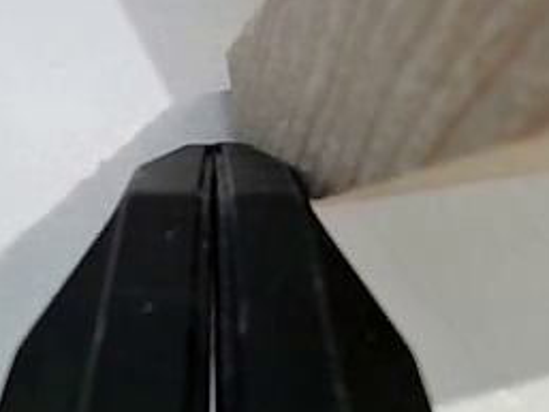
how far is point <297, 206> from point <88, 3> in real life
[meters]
0.059 meters
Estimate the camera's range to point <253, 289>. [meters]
0.065 meters
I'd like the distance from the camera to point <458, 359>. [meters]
0.104 meters
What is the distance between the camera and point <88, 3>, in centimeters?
10.7 centimeters
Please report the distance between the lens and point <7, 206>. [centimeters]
9.5 centimeters
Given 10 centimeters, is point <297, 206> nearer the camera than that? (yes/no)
yes
